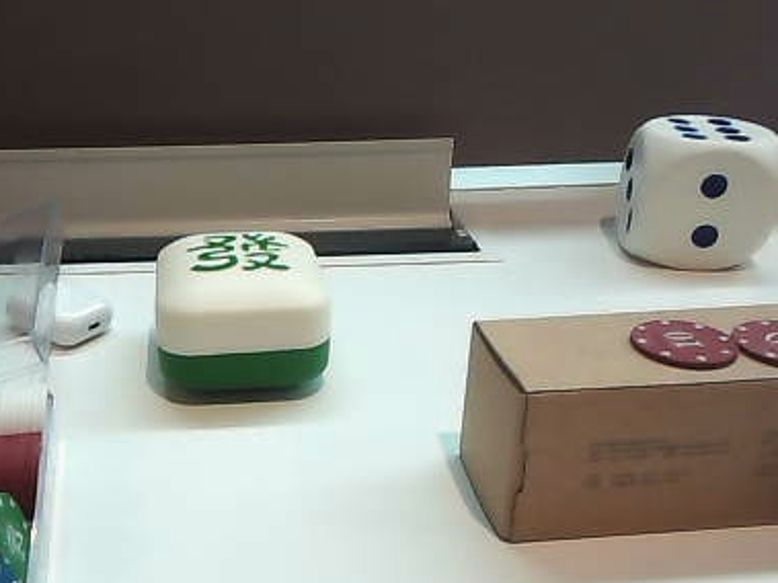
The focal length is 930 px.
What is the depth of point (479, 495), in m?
0.392
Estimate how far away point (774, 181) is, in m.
0.576
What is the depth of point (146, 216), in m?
0.707
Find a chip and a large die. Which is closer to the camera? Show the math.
Chip: pixel (672, 341), depth ≈ 36.7 cm
Large die: pixel (703, 177), depth ≈ 57.7 cm
Comparison: 36.7 < 57.7
Closer to the camera: chip
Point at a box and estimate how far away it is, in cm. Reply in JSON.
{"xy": [590, 438], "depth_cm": 34.9}
